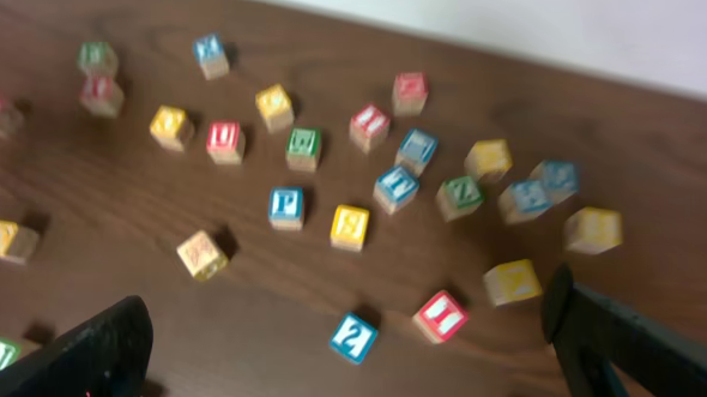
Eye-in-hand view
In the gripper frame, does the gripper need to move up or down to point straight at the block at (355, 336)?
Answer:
down
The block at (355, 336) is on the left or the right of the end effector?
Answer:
right
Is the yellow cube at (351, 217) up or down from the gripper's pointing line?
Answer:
down
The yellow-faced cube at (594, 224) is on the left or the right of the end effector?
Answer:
right
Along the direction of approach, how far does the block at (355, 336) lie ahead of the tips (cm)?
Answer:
16.3
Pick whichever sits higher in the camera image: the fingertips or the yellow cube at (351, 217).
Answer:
the yellow cube at (351, 217)
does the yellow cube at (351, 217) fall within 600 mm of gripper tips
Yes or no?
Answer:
yes
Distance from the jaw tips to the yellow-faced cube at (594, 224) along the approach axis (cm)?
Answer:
23.1
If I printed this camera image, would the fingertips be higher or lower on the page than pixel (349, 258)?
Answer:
lower
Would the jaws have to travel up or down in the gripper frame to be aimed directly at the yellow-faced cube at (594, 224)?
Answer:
down
